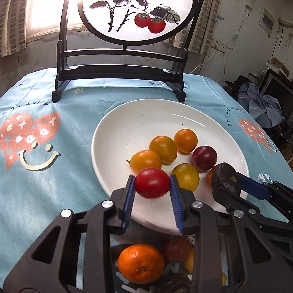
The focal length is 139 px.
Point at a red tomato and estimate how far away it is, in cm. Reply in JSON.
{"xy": [152, 183], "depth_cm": 10.9}
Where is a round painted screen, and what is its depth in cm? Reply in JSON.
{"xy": [120, 67], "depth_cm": 33.4}
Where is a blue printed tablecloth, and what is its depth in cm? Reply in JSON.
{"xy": [39, 180], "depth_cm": 13.9}
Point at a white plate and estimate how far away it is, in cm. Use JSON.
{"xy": [129, 117], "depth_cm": 24.5}
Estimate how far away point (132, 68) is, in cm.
34.5
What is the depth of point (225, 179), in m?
0.130
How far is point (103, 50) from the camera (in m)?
0.281
